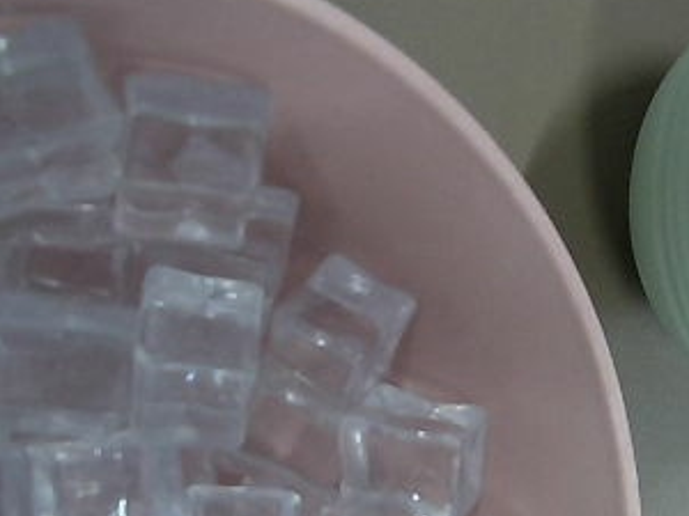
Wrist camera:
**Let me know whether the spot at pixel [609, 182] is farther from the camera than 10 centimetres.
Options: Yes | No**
Yes

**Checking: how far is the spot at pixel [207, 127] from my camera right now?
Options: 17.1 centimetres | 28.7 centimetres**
17.1 centimetres

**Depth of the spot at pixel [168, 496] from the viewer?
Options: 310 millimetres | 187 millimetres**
187 millimetres

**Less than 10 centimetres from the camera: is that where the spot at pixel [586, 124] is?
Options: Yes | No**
No

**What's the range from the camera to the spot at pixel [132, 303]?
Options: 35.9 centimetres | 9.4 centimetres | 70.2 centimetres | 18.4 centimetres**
18.4 centimetres

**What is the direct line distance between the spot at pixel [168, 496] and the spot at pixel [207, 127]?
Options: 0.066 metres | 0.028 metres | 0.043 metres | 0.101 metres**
0.066 metres

